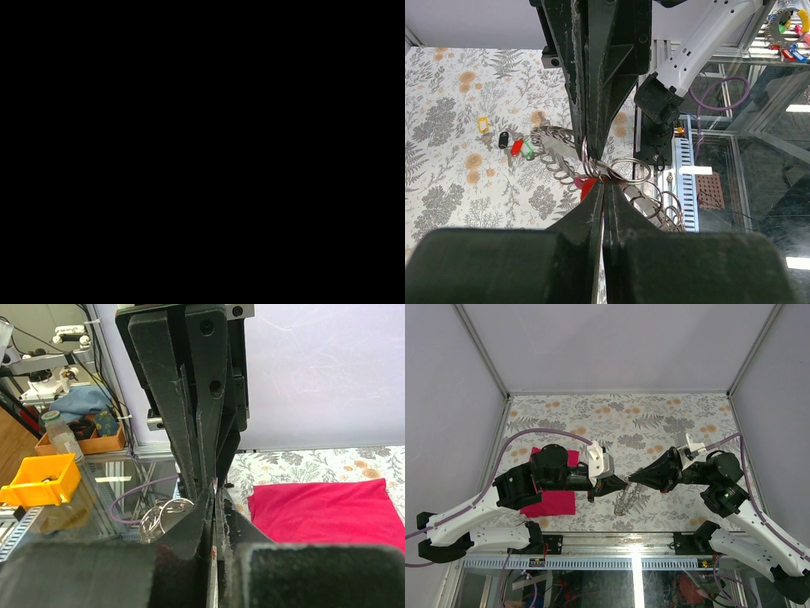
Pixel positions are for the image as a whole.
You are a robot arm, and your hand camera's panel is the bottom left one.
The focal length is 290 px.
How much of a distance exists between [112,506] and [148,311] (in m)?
0.635

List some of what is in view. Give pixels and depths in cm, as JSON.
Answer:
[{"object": "magenta cloth", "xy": [324, 512], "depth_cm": 59.4}]

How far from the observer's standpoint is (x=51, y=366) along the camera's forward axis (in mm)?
753

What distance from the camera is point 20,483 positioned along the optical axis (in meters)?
0.783

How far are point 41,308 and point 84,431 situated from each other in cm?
184.0

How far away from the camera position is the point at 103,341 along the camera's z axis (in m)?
0.726

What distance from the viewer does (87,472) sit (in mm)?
850

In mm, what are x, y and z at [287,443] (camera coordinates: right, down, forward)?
(261, -40, 870)

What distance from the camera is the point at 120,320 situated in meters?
0.156

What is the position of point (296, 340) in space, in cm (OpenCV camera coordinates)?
(23.0, -28.5, 69.4)

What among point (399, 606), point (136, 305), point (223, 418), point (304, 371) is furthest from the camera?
point (304, 371)

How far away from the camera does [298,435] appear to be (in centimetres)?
85.2

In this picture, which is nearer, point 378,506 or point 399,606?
point 399,606

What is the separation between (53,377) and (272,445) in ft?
3.434

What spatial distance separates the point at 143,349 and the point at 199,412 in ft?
0.148

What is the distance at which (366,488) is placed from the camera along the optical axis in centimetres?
61.8

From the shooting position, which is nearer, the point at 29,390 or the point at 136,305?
the point at 136,305

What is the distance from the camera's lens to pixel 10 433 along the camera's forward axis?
7.205ft
